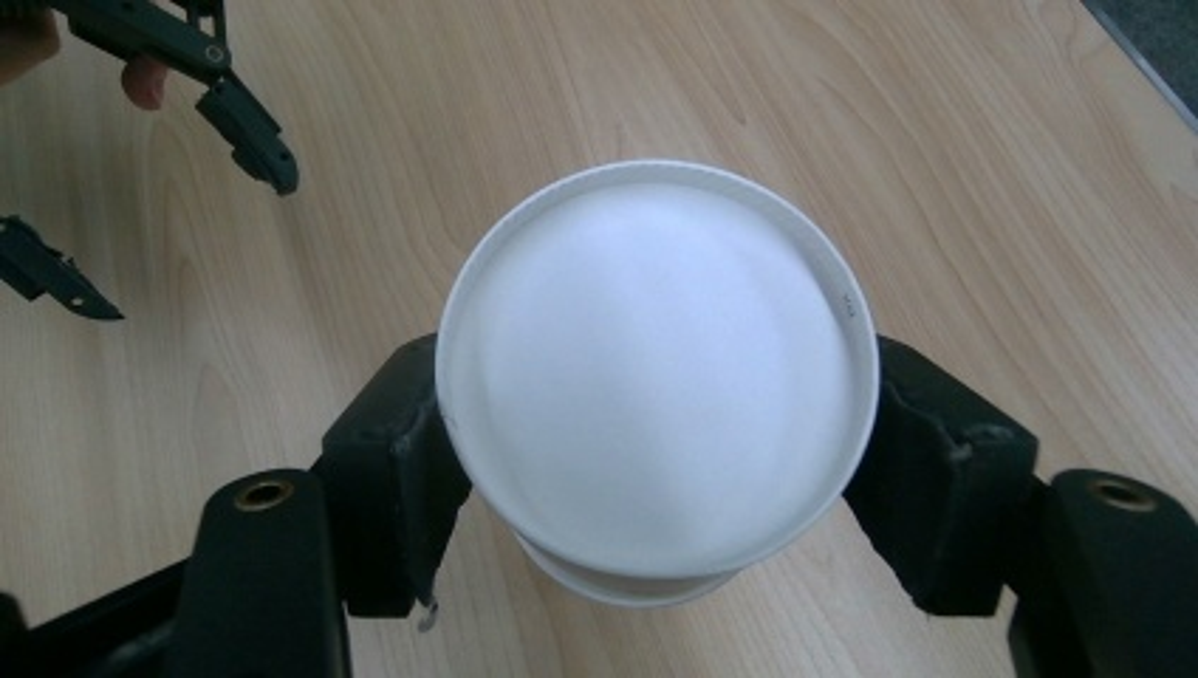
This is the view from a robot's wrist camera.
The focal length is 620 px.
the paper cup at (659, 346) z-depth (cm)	7.5
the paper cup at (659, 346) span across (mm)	50
